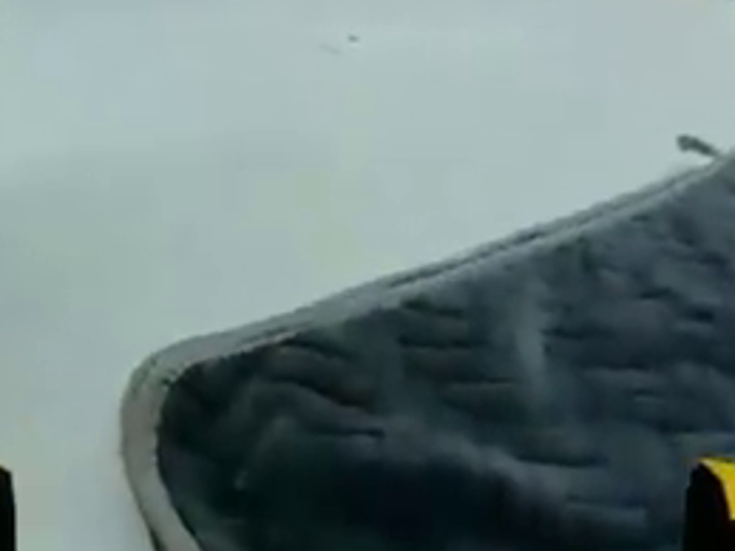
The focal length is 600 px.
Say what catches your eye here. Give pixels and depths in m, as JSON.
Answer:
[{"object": "white bench", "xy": [134, 186], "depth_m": 0.300}]

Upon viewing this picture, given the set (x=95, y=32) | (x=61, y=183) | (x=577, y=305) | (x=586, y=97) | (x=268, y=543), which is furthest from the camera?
(x=95, y=32)

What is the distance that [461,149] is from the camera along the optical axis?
1.160 ft

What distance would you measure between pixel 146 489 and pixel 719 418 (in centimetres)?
19.0

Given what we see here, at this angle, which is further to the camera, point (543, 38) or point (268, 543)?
point (543, 38)

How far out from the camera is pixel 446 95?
0.423 m

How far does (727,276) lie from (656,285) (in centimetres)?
4.6

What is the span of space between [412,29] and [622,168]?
29.7cm

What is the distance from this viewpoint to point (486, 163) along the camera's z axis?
343 millimetres

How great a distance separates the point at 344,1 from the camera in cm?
64.2

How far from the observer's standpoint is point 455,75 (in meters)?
0.458

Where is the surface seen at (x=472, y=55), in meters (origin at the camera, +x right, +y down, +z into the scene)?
(0.095, -0.194, 0.506)

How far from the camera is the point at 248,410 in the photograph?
0.604ft

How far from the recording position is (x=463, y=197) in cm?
31.0

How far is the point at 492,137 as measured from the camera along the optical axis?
37.0 cm

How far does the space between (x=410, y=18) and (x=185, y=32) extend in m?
0.235

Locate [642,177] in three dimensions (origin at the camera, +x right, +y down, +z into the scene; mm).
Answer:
(171, -57, 343)

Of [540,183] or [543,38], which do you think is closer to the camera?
[540,183]
